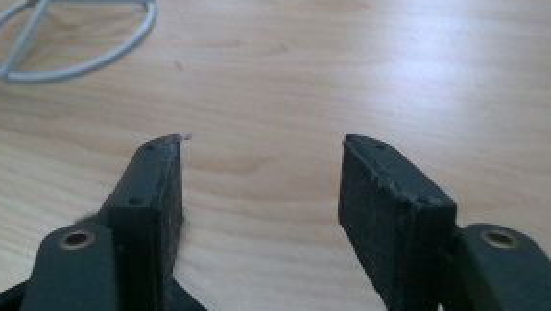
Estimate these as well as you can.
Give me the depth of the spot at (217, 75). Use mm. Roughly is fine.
260 mm
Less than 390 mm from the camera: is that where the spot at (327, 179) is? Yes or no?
Yes
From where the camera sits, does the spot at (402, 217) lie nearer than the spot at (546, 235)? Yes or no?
Yes
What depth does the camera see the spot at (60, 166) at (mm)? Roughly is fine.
214 mm
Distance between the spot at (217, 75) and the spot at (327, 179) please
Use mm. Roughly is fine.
102 mm
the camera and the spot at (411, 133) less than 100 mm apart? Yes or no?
No
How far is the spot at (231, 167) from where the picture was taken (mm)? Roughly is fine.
211 mm
